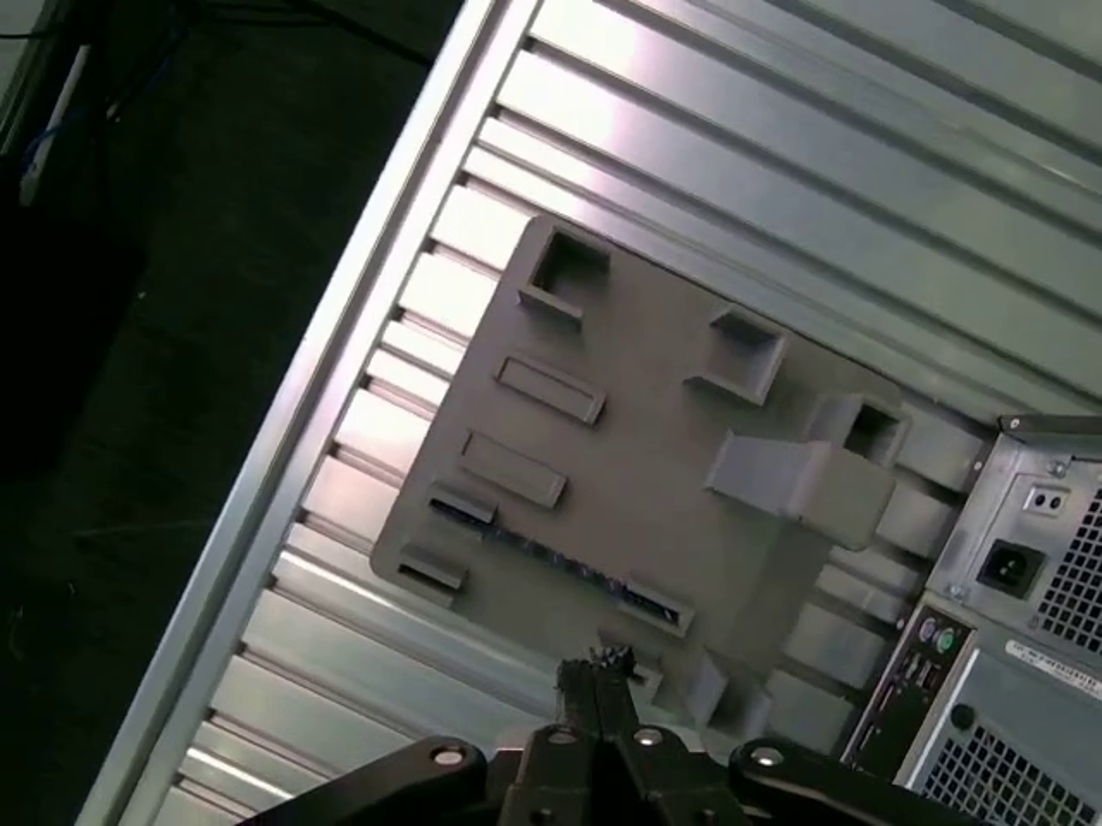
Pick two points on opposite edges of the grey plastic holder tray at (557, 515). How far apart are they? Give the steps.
True size ≈ 21.5 cm
Edge pixels: (451, 388), (820, 566)
Apparent size = √((820 - 451)² + (566 - 388)²) = 410 px
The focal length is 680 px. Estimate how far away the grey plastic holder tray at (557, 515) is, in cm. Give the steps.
Depth = focal length × true size / apparent size = 680 × 21.5 / 410 = 35.7 cm
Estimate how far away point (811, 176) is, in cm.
36.0
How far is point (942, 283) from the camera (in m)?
0.361
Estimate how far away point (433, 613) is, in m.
0.362
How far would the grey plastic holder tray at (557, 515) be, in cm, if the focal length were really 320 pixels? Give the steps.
Depth = focal length × true size / apparent size = 320 × 21.5 / 410 = 16.8 cm
